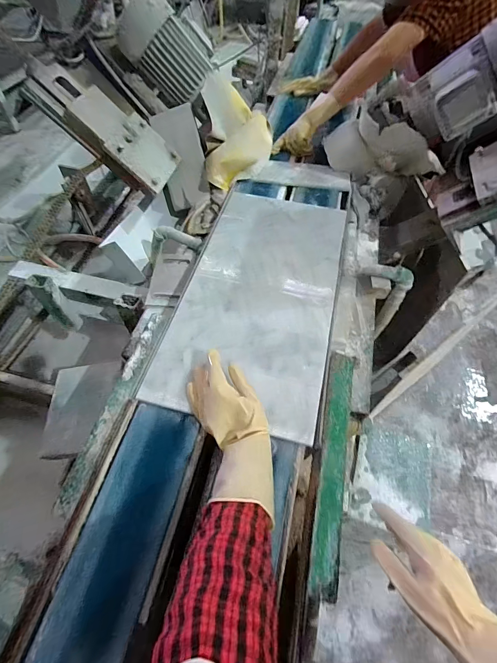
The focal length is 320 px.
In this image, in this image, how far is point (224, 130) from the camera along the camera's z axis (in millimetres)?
829

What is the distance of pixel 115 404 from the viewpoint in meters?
0.55

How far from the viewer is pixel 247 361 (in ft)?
1.92

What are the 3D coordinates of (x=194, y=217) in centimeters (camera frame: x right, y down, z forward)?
(-14.2, -29.8, 84.7)

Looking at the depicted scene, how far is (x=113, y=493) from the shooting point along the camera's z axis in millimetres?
476

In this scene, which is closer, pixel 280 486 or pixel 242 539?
pixel 242 539

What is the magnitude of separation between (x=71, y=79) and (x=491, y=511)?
5.602 ft

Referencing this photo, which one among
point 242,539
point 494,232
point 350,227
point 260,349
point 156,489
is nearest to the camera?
point 242,539

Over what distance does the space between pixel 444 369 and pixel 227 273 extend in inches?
43.35

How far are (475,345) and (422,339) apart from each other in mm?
206

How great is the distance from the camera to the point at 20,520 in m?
0.91

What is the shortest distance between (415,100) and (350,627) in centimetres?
137.6

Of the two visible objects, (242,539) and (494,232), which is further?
(494,232)

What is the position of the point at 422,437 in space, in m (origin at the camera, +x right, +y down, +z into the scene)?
(0.654, 0.396, 1.215)

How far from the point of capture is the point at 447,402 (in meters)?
1.28

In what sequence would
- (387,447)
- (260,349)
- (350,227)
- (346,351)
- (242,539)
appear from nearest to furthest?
(242,539)
(260,349)
(346,351)
(350,227)
(387,447)

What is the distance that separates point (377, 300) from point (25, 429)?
4.178ft

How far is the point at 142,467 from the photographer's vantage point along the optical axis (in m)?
0.50

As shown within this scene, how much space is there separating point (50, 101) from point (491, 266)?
1957 mm

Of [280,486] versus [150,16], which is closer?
[280,486]

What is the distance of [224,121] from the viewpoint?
32.55 inches

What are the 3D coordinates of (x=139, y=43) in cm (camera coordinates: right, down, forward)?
(-25.2, -66.8, 75.0)

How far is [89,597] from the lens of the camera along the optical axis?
404mm
